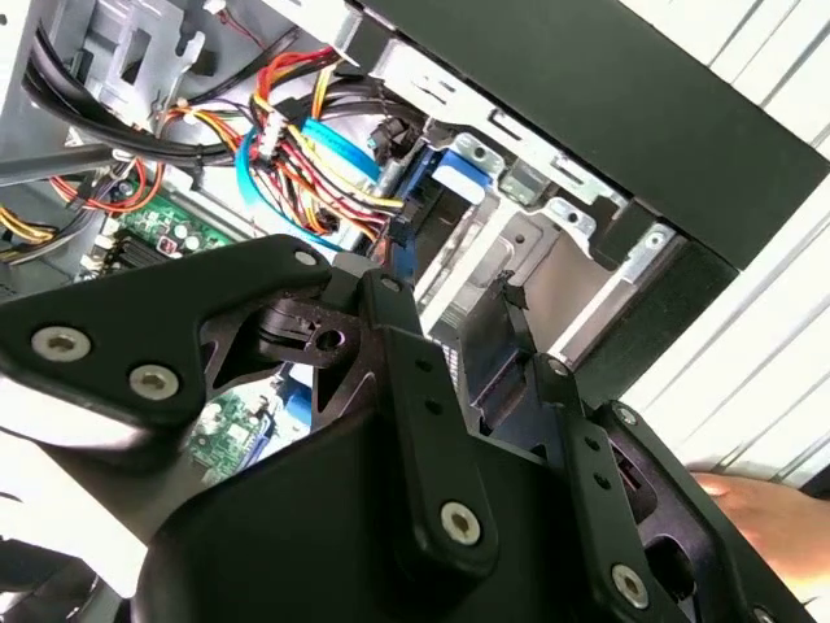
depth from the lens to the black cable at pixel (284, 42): 28.8 cm.
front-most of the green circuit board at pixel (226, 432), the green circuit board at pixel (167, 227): The green circuit board at pixel (167, 227).
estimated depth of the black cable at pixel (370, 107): 24.0 cm.
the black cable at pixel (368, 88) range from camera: 23.7 cm.
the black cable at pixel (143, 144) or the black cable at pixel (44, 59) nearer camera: The black cable at pixel (44, 59).
